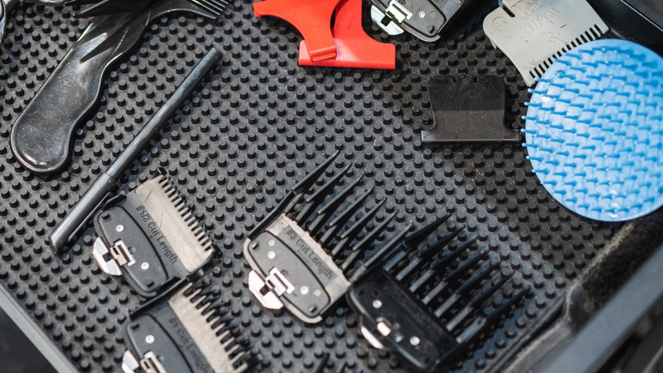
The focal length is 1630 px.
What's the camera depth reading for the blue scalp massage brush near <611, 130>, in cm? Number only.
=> 77.9
